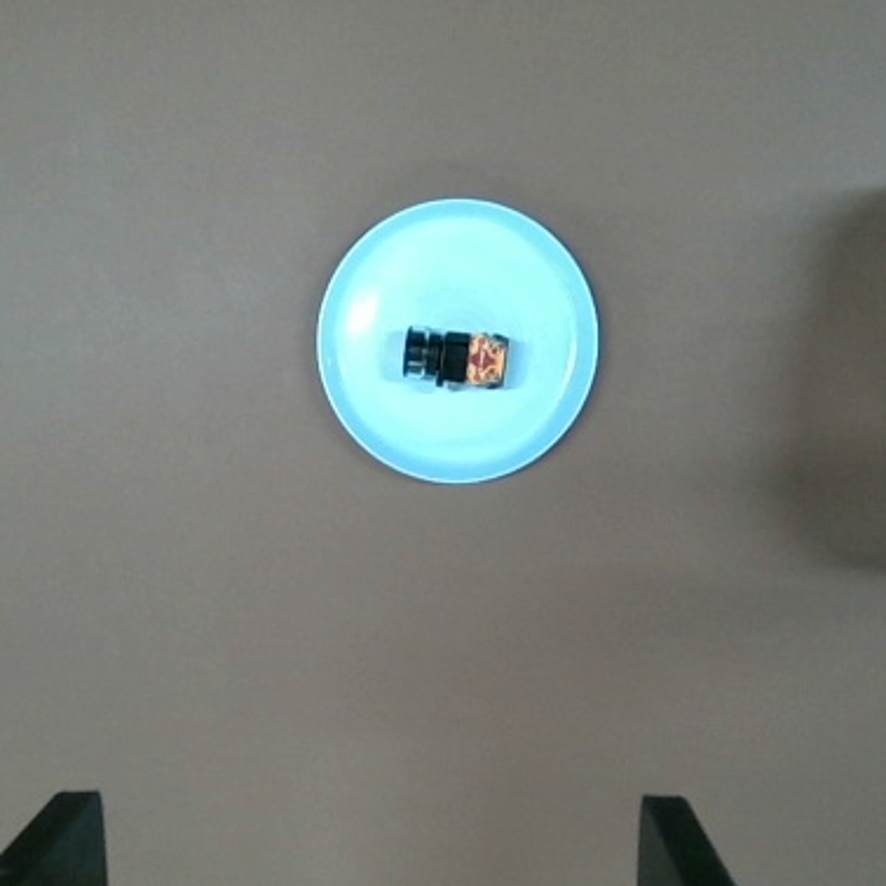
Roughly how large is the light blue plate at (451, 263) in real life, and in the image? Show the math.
Real span ≈ 18.5 cm
Edges: (457, 200), (457, 481)
Span in the image = 481 - 200 = 281 px
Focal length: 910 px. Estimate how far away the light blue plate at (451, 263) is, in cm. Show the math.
Depth = focal length * real span / span in the image = 910 * 18.5 / 281 = 59.9 cm
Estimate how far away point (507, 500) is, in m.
0.63
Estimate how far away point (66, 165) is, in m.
0.61
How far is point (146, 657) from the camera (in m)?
0.66
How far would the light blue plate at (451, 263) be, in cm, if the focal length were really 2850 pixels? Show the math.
Depth = focal length * real span / span in the image = 2850 * 18.5 / 281 = 187.6 cm
